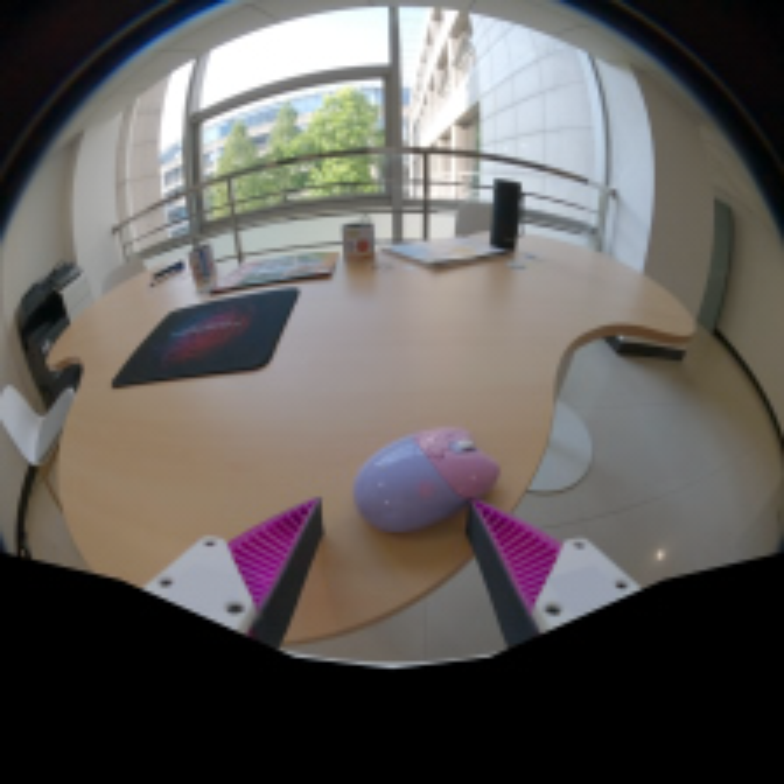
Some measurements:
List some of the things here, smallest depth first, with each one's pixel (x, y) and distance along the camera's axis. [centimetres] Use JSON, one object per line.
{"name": "purple computer mouse", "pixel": [414, 481], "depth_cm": 17.9}
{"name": "black mouse pad", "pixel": [232, 334], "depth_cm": 39.7}
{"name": "small can", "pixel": [358, 239], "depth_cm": 59.1}
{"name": "open magazine", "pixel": [299, 264], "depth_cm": 63.0}
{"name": "small can", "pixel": [201, 260], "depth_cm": 63.2}
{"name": "open magazine", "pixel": [442, 250], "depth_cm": 68.0}
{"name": "black rectangular speaker", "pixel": [505, 211], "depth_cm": 69.4}
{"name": "white chair", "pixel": [474, 218], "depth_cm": 134.7}

